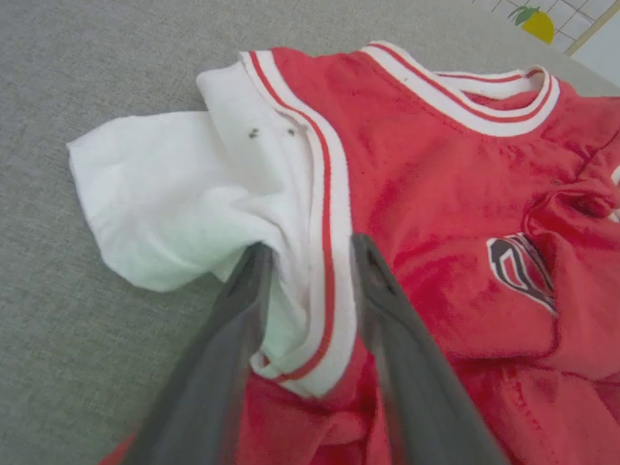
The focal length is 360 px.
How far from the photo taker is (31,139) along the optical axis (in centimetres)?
12.8

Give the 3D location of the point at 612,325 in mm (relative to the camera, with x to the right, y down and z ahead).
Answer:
(111, 35, 132)

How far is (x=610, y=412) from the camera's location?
5.53 inches

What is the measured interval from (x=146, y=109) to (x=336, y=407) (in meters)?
0.136

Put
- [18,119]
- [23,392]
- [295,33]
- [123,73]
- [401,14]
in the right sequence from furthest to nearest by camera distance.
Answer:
[401,14] > [295,33] > [123,73] > [18,119] > [23,392]

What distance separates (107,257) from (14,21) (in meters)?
0.127

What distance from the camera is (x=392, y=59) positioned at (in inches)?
7.41

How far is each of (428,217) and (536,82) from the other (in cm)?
18.0

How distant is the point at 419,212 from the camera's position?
0.141 metres

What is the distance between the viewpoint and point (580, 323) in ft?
0.413

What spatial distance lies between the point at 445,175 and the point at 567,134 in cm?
12.3

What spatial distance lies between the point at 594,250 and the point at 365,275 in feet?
0.498

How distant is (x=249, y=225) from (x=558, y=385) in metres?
0.117

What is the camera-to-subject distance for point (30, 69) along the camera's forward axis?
139 millimetres

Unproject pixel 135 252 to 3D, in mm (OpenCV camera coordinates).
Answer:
(-57, 7, 114)

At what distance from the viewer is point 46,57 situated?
144mm

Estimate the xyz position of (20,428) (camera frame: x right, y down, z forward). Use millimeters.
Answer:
(-85, 58, 99)

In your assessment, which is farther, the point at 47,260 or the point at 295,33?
the point at 295,33

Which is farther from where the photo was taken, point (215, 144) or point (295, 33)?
point (295, 33)

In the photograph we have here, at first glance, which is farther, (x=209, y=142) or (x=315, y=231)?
(x=209, y=142)

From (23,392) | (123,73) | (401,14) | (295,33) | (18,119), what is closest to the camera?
(23,392)

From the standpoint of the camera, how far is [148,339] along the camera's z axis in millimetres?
116

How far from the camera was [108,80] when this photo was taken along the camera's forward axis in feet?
0.483
